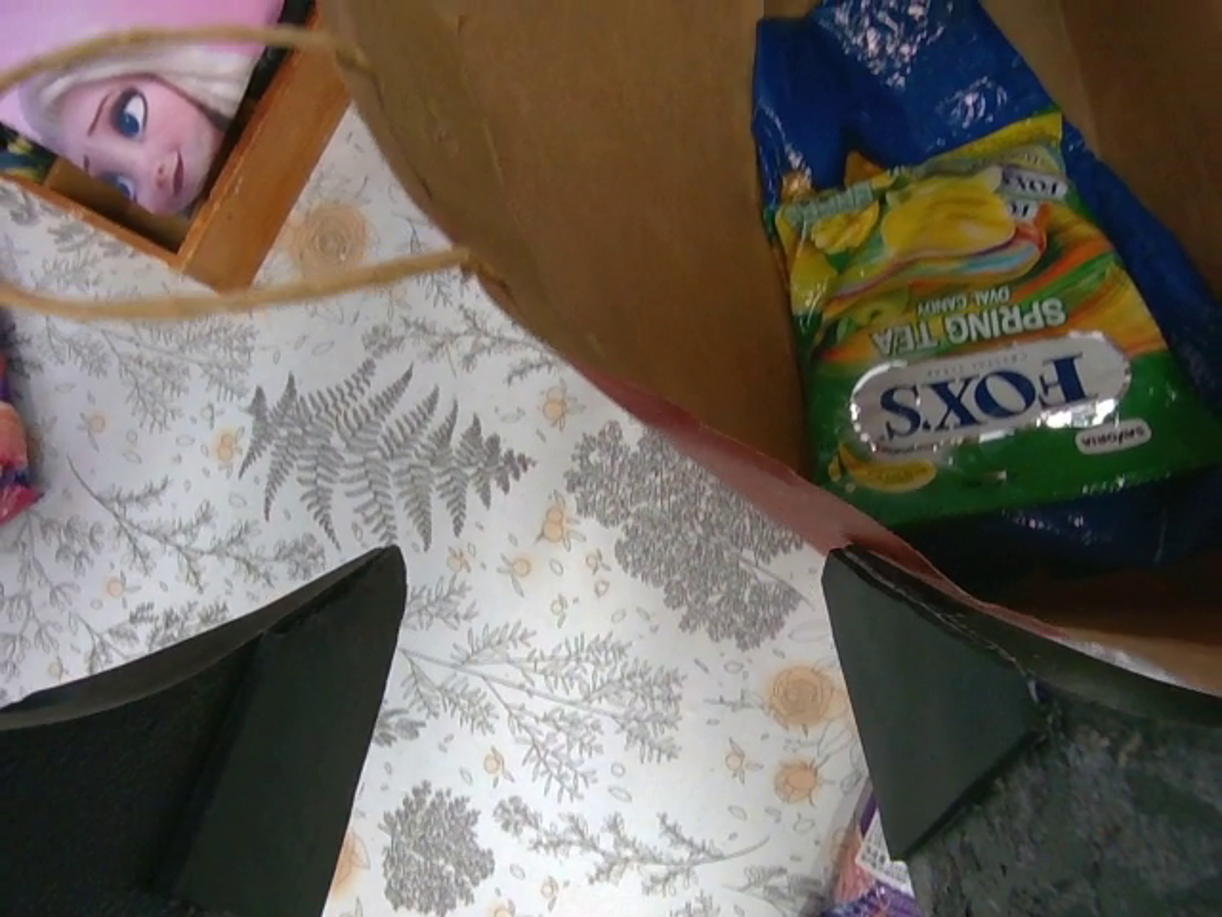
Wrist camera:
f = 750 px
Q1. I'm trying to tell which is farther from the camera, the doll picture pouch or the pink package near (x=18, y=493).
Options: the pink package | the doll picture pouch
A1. the pink package

